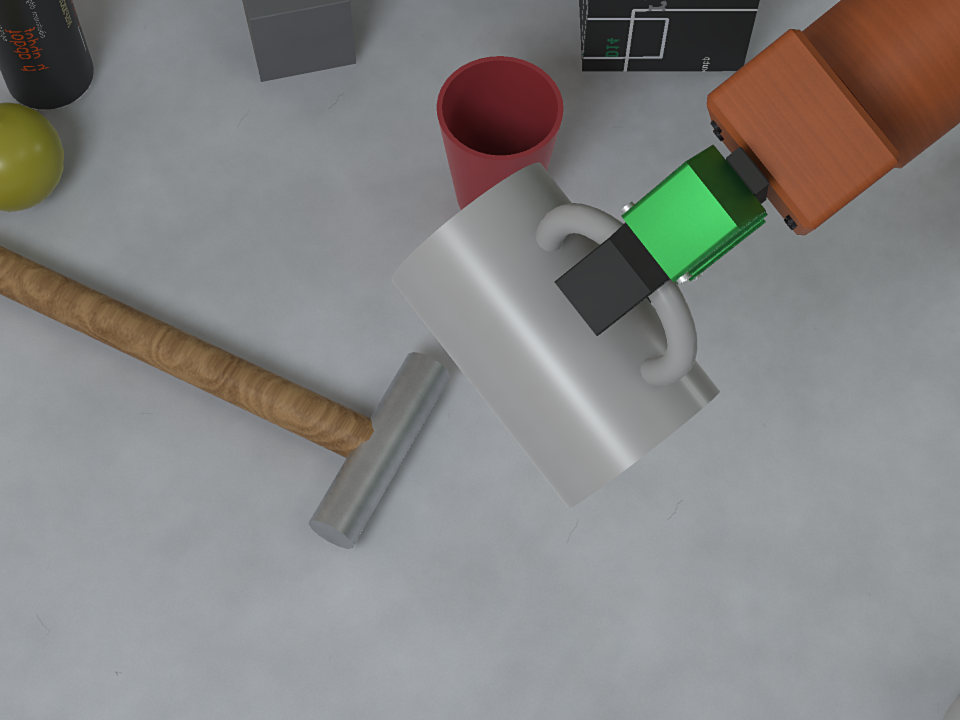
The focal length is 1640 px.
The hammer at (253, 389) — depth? About 88.3 cm.
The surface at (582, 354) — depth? About 55.1 cm.
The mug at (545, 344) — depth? About 55.2 cm.
